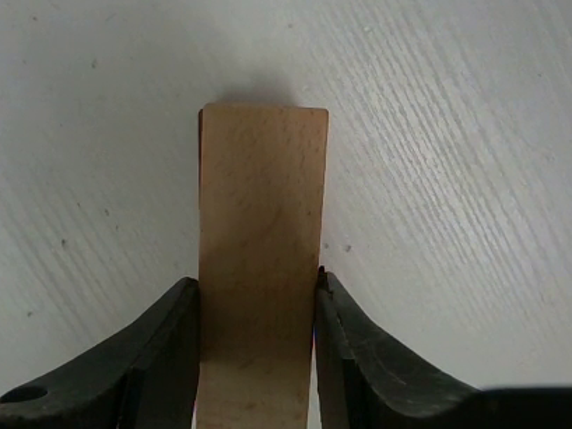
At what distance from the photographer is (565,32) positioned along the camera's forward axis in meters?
0.159

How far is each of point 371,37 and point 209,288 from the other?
0.085m

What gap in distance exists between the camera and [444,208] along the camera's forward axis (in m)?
0.171

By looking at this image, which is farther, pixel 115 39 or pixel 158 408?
pixel 115 39

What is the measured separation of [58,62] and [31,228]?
0.052 meters

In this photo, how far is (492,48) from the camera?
0.525 feet

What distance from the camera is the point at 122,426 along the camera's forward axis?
74mm

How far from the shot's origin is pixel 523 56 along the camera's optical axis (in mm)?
160

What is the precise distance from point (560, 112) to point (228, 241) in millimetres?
106

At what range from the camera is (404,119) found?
165 mm

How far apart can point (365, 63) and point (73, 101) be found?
87 millimetres

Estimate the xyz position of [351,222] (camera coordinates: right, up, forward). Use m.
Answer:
(0.020, -0.003, 0.172)

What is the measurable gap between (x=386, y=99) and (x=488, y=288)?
0.224 feet

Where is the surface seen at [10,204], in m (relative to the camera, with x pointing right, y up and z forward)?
(-0.086, 0.003, 0.171)

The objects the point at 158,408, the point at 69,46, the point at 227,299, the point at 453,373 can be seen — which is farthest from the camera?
the point at 453,373

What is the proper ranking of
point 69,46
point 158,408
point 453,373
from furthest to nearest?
point 453,373, point 69,46, point 158,408

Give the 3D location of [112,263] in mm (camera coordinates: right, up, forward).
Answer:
(-55, -16, 175)

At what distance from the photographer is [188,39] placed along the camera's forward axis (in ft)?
0.524

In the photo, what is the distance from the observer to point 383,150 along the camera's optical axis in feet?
0.547

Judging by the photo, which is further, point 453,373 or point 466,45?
point 453,373

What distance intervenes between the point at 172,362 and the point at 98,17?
0.346 feet

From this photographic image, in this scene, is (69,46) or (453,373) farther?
(453,373)

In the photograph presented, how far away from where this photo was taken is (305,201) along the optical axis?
0.443 feet
